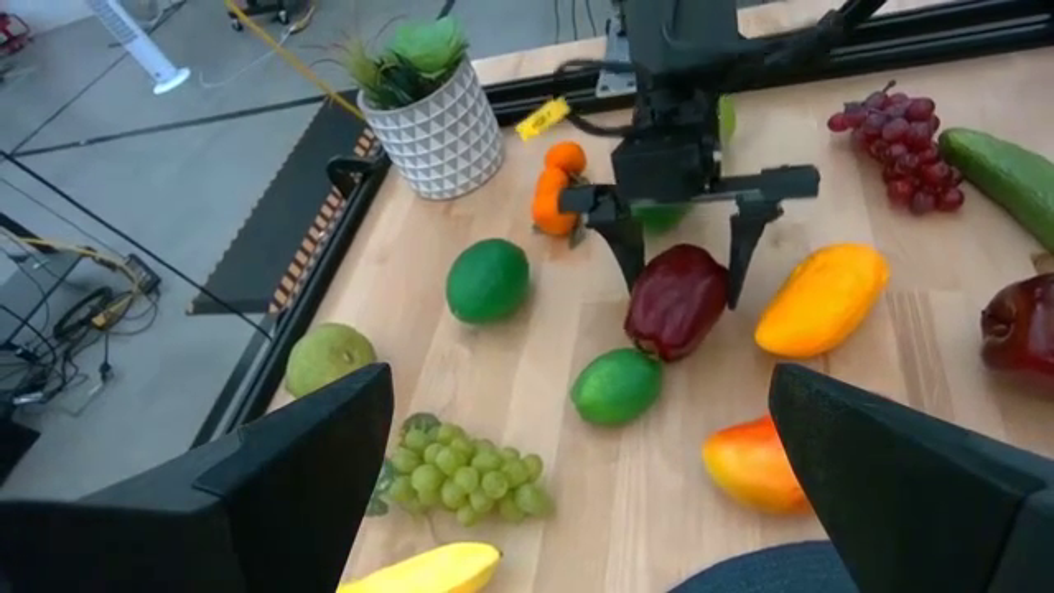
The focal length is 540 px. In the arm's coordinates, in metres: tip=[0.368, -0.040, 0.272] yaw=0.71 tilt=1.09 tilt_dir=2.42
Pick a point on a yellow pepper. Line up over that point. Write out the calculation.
Yellow pepper: pixel (820, 300)
Spot straight below the gripper: below the image
Error right in the image ≈ 0.131 m
Error up in the image ≈ 0.177 m
Image right, in the arm's axes = (cos(yaw), sin(yaw)) = (cos(0.71), sin(0.71)) = (0.758, 0.652)
Image up, in the arm's axes = (-sin(yaw), cos(yaw)) = (-0.652, 0.758)
Move = error right × image right + error up × image up = 0.131 × (0.758, 0.652) + 0.177 × (-0.652, 0.758) = (-0.016, 0.220) m
Target = tip + move = (0.368, -0.040) + (-0.016, 0.220) = (0.352, 0.180) m
Length of the move = √((-0.016)² + 0.220²) = 0.221 m
Lined up before the move (within 0.02 m)? 0.221 ≥ 0.02, so no
